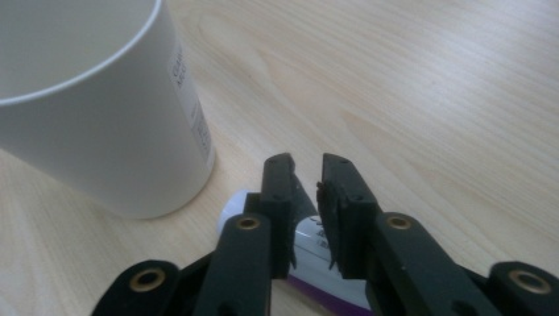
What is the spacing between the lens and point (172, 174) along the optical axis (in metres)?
0.13

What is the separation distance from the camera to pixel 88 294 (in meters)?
0.14

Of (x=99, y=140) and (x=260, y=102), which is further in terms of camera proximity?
(x=260, y=102)

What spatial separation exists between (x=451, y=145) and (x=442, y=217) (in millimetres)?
49

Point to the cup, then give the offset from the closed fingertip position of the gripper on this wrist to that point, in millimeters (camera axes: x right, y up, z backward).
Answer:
(99, 112), offset (-61, 20, 30)

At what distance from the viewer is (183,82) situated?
111mm

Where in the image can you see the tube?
[310, 249]

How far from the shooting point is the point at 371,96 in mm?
195

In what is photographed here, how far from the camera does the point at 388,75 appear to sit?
0.20 meters

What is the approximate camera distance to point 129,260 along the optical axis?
0.473ft

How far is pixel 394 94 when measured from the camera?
195 mm

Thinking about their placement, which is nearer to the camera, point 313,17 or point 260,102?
point 260,102

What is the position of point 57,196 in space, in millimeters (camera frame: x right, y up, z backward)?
(-127, -22, -163)

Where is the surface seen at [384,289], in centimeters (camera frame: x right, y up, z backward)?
(2.6, -3.2, -6.9)

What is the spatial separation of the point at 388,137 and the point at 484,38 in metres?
0.13

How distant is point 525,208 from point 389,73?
11.6 cm

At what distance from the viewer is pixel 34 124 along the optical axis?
7.7 cm

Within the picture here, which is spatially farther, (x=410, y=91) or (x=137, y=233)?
(x=410, y=91)

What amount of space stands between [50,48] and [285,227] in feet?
0.41
